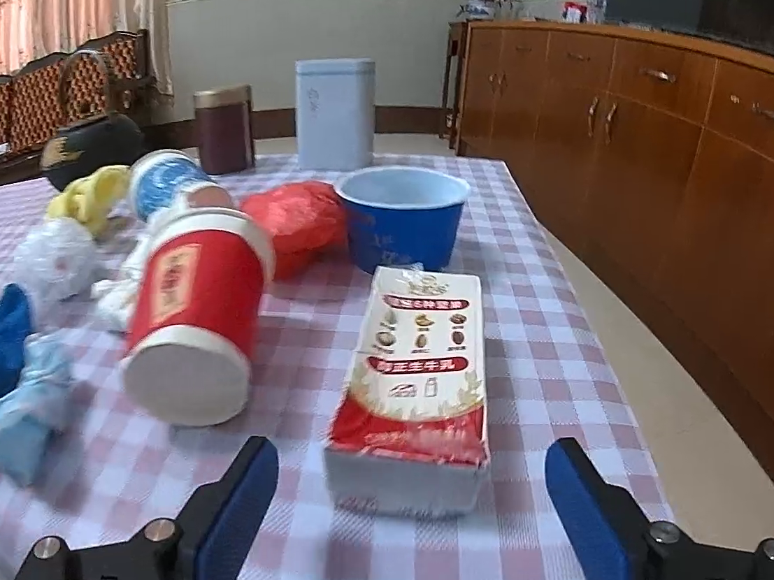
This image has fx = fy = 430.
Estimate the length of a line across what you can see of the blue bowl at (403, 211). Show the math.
True size ≈ 6.7 cm
Edges: (348, 220), (460, 216)
Size in the image = √((460 − 348)² + (220 − 216)²) = 112 px
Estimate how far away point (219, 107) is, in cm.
38.8
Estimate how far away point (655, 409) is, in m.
0.80
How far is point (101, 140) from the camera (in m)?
0.38
